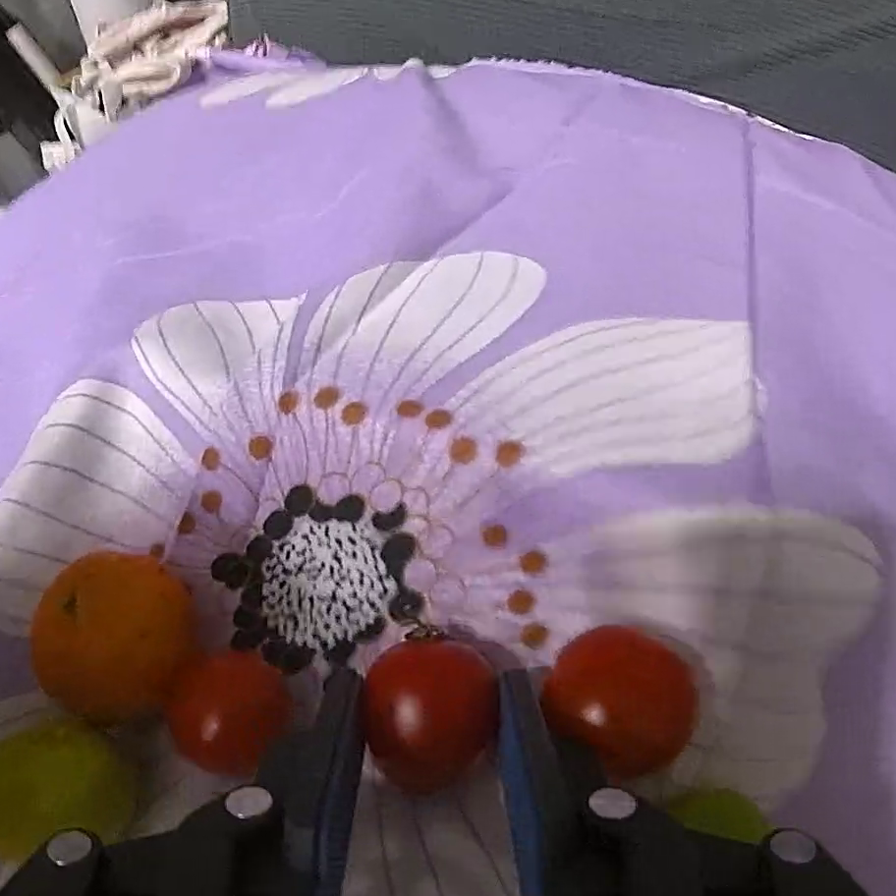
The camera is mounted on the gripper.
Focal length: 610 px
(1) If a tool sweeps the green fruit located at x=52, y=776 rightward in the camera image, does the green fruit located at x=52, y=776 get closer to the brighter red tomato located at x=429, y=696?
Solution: Yes
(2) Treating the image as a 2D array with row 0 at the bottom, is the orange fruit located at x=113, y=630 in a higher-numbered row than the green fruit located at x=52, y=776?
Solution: Yes
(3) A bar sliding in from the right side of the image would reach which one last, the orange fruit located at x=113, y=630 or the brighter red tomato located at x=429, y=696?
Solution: The orange fruit
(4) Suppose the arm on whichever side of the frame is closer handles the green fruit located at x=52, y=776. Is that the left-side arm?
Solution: Yes
